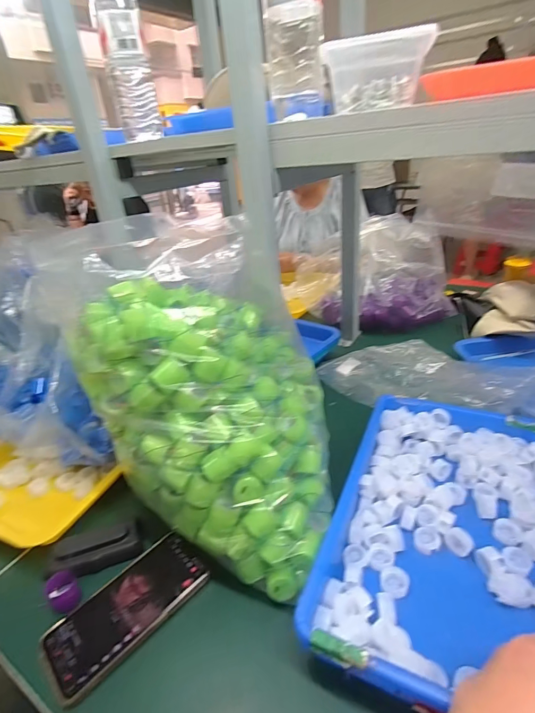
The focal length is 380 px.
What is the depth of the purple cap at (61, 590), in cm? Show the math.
Edge pixels: (53, 574), (72, 611)
True size ≈ 4.5 cm
Size in the image = sqrt((72 - 53)^2 + (611 - 574)^2) = 42 px
Distance from the camera = focal length * true size / size in the image = 380 * 4.5 / 42 = 40.7 cm
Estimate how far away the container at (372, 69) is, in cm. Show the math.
Edge pixels: (320, 55), (438, 34)
True size ≈ 13.6 cm
Size in the image = sqrt((438 - 320)^2 + (55 - 34)^2) = 120 px
Distance from the camera = focal length * true size / size in the image = 380 * 13.6 / 120 = 43.1 cm
